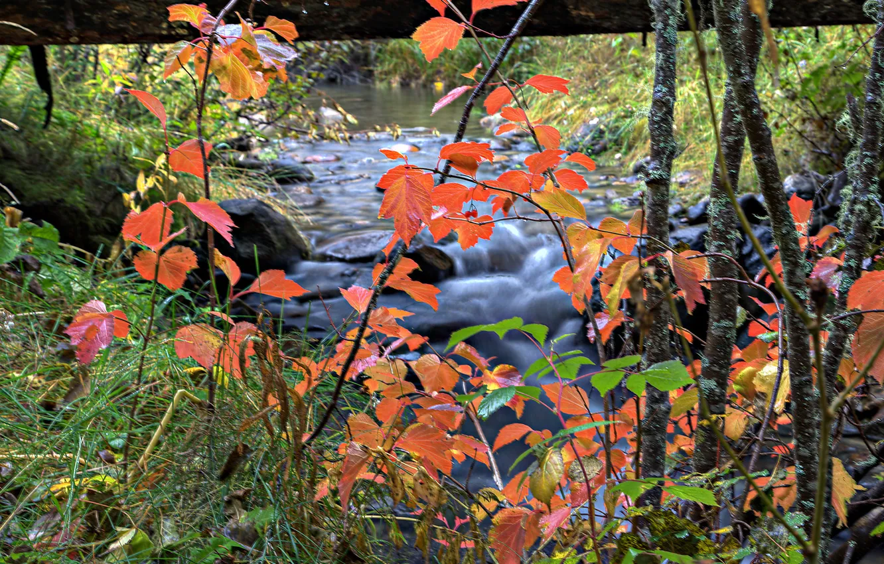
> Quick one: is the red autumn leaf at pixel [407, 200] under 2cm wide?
no
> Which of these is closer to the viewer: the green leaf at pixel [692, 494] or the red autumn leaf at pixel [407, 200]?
The green leaf is the nearer one.
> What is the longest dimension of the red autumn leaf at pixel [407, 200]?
close to 8.8cm
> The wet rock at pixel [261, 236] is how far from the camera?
The depth is 306.9cm.
